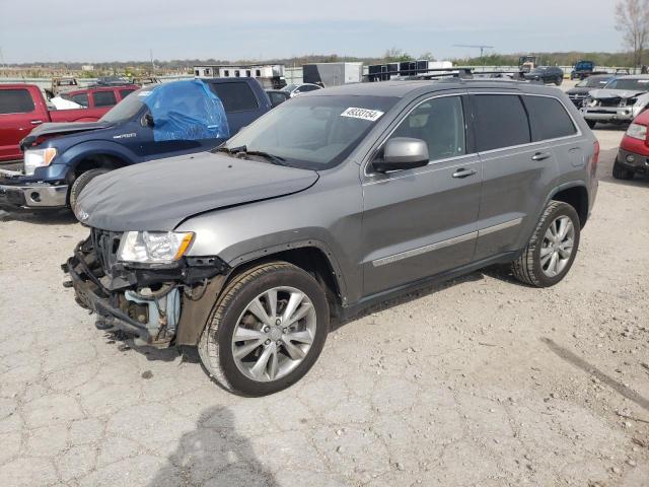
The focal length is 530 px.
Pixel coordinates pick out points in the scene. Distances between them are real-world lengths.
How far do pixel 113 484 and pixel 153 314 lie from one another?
861 mm

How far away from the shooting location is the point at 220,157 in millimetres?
4031

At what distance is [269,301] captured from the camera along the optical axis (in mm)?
3119

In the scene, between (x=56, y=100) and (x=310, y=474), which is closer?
(x=310, y=474)

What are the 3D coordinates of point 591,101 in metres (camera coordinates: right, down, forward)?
(8.11, -4.30, 16.09)

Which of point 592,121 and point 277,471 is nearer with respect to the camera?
point 277,471

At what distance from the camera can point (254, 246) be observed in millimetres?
2957

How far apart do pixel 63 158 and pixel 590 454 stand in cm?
657

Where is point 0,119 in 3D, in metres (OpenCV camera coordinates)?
(-5.53, -2.12, 9.05)

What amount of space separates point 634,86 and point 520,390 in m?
16.4

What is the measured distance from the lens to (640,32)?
5338 centimetres

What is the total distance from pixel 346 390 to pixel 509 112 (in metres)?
2.66

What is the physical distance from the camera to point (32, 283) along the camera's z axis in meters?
5.10

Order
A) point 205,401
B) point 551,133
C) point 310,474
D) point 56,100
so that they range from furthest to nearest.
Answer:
point 56,100 > point 551,133 > point 205,401 > point 310,474

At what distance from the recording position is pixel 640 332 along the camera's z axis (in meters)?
4.08

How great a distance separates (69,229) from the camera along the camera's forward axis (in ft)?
22.8

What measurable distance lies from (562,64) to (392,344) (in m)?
78.2

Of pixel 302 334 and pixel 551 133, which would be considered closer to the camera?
pixel 302 334

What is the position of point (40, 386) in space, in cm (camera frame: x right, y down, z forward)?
(-182, 91, 339)

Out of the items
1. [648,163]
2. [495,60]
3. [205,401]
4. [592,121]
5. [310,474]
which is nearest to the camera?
[310,474]

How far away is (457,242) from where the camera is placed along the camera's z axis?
399 cm

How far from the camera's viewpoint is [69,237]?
659cm

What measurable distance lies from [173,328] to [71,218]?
5463 millimetres
